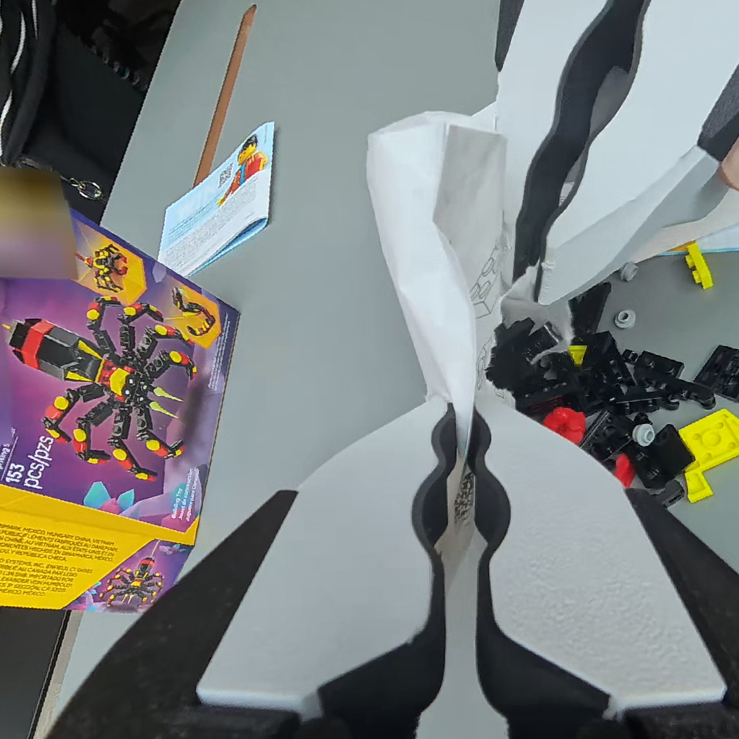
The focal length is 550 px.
the small leaflet at pixel (224, 198) distance from the spot at pixel (487, 498)	420 mm
real distance the crumpled white paper bag at pixel (429, 226) to the spot at pixel (548, 337)	92 mm
the crumpled white paper bag at pixel (429, 226) distance to camera	117 mm
the small leaflet at pixel (224, 198) distance from viewpoint	468 mm
depth to the spot at pixel (487, 498)	96 mm
camera range to the spot at pixel (727, 519)	153 mm
